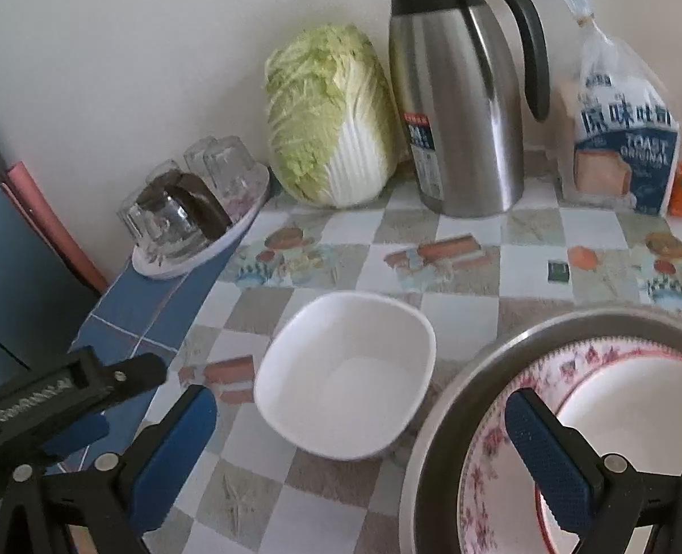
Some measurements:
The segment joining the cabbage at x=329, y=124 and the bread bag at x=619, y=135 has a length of 28.2 cm.
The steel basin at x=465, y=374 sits 18.2 cm from the camera.
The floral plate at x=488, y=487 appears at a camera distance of 14.5 cm.
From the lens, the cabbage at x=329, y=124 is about 31.9 cm away.
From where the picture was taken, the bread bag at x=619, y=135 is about 22.5 cm away.
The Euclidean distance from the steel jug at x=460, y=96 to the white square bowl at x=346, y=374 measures 26.0 cm.
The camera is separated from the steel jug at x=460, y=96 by 26.7 cm.
